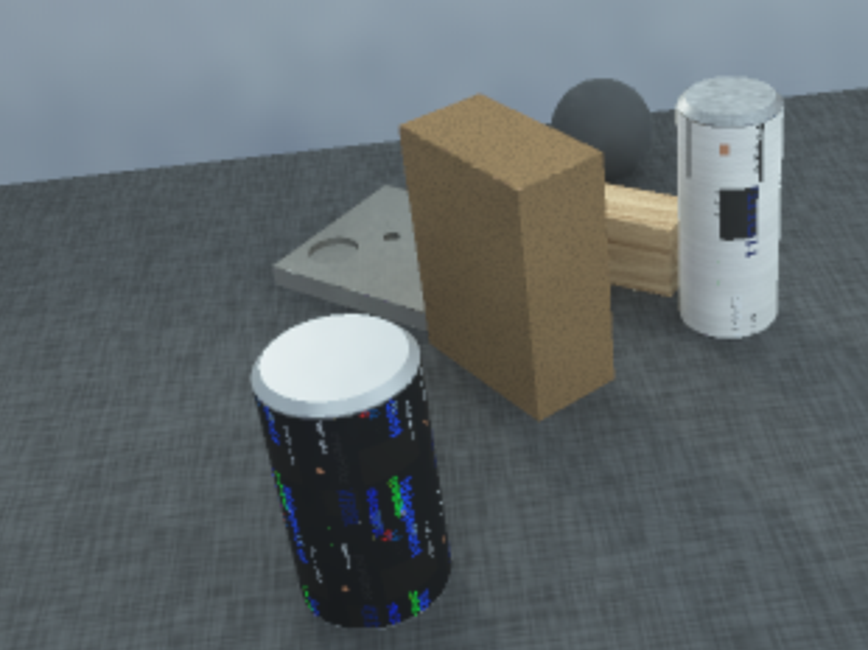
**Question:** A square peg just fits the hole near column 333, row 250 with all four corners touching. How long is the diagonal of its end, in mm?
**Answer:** 31

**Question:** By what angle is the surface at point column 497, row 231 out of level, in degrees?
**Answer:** 90

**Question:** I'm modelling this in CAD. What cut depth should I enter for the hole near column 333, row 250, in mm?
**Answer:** 5

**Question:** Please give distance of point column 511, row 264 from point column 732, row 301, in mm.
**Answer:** 135

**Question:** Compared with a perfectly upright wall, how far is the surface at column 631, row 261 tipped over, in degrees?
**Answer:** 0

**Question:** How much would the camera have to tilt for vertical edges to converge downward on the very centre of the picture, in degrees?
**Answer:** 56

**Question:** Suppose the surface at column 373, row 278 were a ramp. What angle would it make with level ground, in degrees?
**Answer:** 1

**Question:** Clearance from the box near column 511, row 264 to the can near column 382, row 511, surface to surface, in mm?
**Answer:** 93

